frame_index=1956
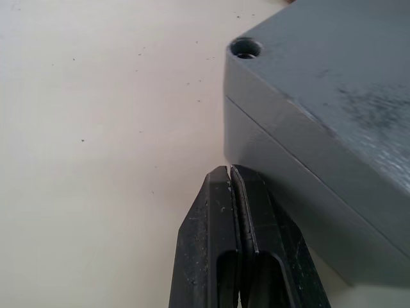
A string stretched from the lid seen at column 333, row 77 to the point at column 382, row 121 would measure 1.5 centimetres.
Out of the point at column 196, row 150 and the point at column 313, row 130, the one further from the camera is the point at column 196, row 150.
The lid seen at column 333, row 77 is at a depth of 6.0 centimetres.
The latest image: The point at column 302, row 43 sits 6.7 centimetres from the camera.
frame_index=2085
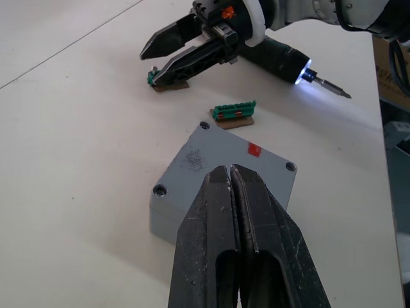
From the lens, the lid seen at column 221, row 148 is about 17.6 centimetres away.
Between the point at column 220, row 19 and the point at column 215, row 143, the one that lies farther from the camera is the point at column 220, row 19.
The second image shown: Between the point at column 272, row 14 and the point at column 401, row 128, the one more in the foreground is the point at column 272, row 14.
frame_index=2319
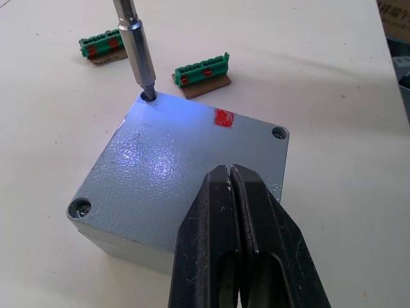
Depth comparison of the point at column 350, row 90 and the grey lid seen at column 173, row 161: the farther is the point at column 350, row 90.
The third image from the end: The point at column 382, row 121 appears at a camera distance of 5.5 centimetres.
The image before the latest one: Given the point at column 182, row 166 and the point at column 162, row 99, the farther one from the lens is the point at column 162, row 99.
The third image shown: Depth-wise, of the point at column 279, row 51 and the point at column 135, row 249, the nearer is the point at column 135, row 249.
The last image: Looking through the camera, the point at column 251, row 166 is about 11.1 centimetres away.
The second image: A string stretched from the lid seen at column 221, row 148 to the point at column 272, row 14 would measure 17.2 centimetres.
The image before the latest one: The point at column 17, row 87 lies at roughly 23.9 centimetres from the camera.
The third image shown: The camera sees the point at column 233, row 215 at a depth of 6.9 centimetres.
